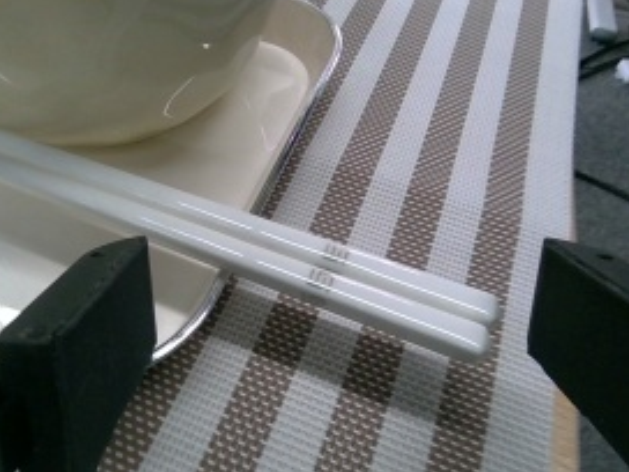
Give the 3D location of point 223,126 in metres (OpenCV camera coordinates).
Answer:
(-0.029, -0.035, 0.159)

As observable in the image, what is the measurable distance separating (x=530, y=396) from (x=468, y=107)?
10.2 centimetres

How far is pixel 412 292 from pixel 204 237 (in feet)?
0.15

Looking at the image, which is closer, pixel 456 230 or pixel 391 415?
pixel 391 415

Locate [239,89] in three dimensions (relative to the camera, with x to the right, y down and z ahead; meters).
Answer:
(-0.026, -0.050, 0.169)

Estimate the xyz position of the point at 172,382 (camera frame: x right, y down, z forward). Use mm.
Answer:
(-32, 33, 113)

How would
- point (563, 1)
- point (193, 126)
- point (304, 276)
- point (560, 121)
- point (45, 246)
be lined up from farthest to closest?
point (563, 1) → point (560, 121) → point (193, 126) → point (45, 246) → point (304, 276)

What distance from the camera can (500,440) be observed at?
0.11 meters

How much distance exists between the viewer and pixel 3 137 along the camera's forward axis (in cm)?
11.6

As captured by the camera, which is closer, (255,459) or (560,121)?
(255,459)

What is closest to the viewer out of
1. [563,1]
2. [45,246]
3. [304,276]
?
[304,276]

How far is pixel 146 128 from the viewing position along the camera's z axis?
13.5 cm

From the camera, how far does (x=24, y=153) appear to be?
0.12m

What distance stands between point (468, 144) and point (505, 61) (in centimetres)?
5.3

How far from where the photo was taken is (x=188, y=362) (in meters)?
0.12

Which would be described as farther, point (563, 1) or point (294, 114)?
point (563, 1)

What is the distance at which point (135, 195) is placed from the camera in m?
0.10

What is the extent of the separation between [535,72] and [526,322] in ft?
0.36

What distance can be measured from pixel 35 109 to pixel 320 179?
3.05 inches

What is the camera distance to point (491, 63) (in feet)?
0.64

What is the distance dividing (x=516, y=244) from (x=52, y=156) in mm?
124

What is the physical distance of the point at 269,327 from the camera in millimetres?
123

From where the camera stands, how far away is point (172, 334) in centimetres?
11.7
